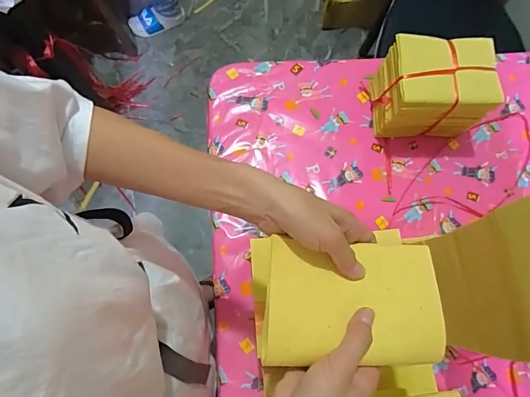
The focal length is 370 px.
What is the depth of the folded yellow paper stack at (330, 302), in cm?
32.9
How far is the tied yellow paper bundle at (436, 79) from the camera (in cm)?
64.6
